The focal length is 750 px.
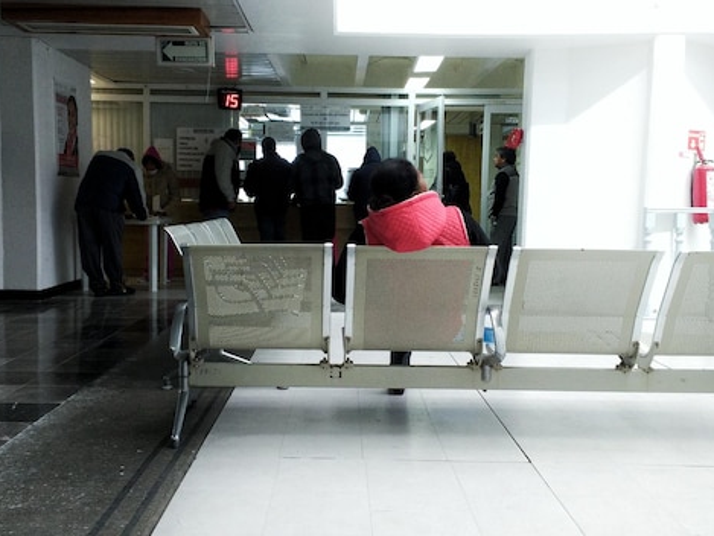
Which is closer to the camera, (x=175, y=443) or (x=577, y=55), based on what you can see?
(x=175, y=443)

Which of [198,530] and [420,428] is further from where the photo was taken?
[420,428]

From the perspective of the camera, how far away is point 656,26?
20.8ft

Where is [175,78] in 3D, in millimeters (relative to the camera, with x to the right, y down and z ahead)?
(-2385, -2494, 9840)

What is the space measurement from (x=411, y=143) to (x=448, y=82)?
1645 mm

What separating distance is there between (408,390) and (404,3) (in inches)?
154

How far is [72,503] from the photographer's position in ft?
8.55

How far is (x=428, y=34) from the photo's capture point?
21.8 feet

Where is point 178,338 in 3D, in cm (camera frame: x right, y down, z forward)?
(-79, 31, 330)

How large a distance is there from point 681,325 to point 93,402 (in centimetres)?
290

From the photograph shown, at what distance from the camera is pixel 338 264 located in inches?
153

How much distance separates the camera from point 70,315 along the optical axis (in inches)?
260

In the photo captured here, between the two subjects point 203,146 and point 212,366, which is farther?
point 203,146

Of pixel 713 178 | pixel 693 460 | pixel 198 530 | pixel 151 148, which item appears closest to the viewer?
pixel 198 530

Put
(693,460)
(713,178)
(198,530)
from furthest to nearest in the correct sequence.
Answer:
(713,178)
(693,460)
(198,530)

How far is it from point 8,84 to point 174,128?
3.39 metres

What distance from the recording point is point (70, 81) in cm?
833

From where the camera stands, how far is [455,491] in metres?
2.78

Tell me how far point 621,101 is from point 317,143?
3.17 metres

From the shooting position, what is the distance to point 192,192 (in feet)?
35.0

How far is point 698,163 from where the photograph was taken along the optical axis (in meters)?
6.57

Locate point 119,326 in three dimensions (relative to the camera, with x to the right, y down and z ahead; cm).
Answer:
(-193, 48, 608)

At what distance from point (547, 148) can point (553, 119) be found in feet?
0.88
